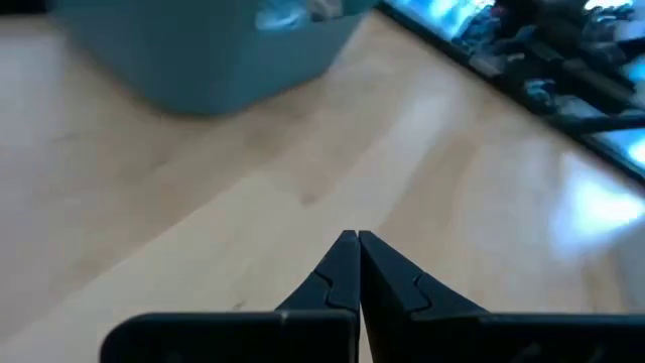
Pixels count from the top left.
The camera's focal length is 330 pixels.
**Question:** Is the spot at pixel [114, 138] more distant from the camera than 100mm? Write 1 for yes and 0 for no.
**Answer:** 1

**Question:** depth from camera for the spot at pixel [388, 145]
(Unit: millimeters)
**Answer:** That's 330mm.

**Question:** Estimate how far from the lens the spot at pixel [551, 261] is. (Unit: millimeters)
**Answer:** It's 304mm away.

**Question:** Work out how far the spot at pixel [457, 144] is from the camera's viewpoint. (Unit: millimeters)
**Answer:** It's roughly 396mm from the lens.

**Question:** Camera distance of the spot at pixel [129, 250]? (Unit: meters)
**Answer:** 0.162m, roughly.

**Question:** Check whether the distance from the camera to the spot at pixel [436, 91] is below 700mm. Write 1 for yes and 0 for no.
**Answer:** 1

